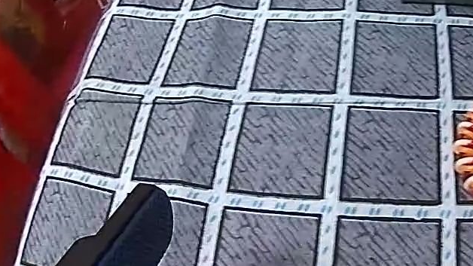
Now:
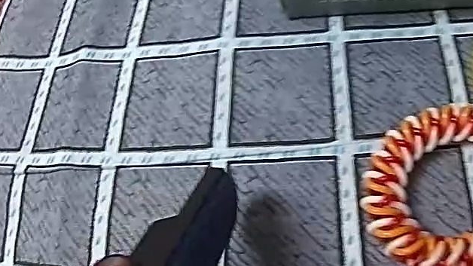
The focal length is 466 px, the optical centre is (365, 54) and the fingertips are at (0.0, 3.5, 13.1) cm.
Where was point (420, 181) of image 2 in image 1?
out of view
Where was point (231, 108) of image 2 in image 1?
[353, 65]
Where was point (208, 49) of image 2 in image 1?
[333, 18]
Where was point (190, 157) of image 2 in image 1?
[316, 100]
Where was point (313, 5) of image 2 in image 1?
out of view
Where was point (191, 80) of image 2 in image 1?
[318, 40]
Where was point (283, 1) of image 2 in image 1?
out of view
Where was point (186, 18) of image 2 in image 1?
out of view
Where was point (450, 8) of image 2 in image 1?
out of view
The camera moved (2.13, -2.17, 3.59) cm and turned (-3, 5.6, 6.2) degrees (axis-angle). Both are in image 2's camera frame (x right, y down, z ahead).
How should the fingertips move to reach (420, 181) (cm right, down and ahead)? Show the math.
In image 1: out of view, so can't triangulate
Estimated depth ≈ 13.8 cm
Right of the camera ≈ 1.7 cm
Down from the camera ≈ 3.9 cm
From the fingertips = (right, down, depth) - fingertips = (1.7, 3.9, 13.8) - (0.0, 3.5, 13.1) = (1.7, 0.4, 0.7) cm
Between the fingers? maybe
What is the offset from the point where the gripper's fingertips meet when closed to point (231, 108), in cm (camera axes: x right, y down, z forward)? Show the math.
In image 1: (353, 65)
Lens distortion: small
Corrected for the turn = (353, 65) rotated by (3, -5.6, -6.2) degrees = (307, 44)
Shift in x = 307 - 231 = 76 px
Pixels from centre = 307 - 365 = -58 px
Depth = (focal length × move right - pixels from centre × move ahead) / shift = (466 × 2.13 - (-58) × 3.59) / 76 = (992.58 - (-208.22)) / 76 = 1200.8 / 76 = 15.8 cm
Right of the camera ≈ -4.7 cm
Down from the camera ≈ 1.9 cm
From the fingertips = (right, down, depth) - fingertips = (-4.7, 1.9, 15.8) - (0.0, 3.5, 13.1) = (-4.7, -1.6, 2.7) cm
Between the fingers? no
